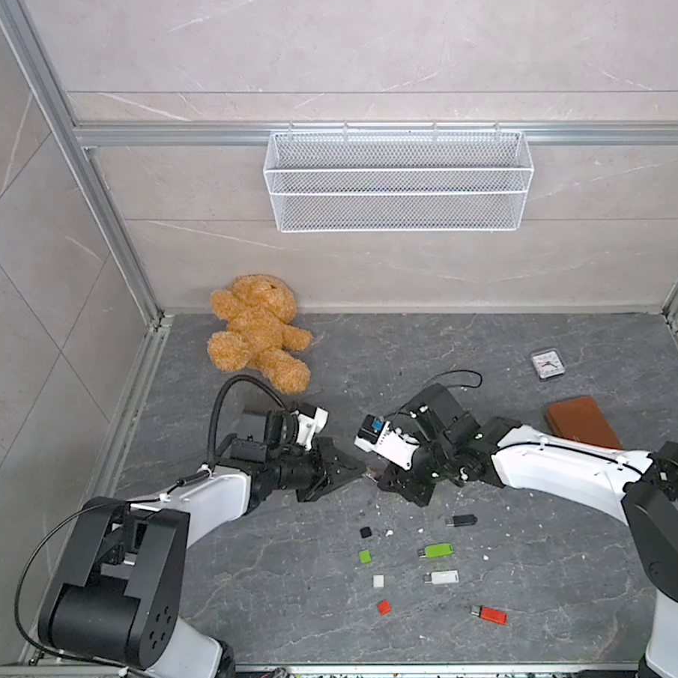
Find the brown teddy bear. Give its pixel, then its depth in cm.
(258, 311), 111.3 cm
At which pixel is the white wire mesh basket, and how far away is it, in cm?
(309, 190), 95.3 cm
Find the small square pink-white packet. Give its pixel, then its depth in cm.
(549, 364), 111.2 cm
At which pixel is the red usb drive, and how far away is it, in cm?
(485, 613), 82.6 cm
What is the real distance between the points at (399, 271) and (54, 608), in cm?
88.4
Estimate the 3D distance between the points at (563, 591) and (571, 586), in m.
0.017
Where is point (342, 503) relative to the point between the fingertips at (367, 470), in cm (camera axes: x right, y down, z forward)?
-4.5, 6.9, 5.9
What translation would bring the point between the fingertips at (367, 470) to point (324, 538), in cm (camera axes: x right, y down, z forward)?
-7.2, 11.8, 2.6
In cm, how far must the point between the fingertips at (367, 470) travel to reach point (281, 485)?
14.6
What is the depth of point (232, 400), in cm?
108.0
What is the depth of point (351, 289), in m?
1.226
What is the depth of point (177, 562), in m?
0.476
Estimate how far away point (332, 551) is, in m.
0.889
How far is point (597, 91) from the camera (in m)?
0.897
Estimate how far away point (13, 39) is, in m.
0.803
